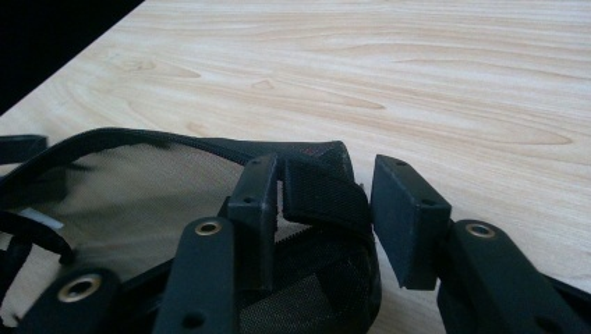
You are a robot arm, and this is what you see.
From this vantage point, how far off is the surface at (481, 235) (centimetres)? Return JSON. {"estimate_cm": 6.8}
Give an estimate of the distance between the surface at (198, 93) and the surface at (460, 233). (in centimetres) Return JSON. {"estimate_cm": 24.8}
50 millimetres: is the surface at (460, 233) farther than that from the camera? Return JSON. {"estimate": true}
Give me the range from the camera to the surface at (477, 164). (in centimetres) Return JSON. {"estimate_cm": 16.0}
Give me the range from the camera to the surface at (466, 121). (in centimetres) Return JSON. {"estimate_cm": 17.8}
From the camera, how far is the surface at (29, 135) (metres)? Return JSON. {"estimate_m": 0.262}
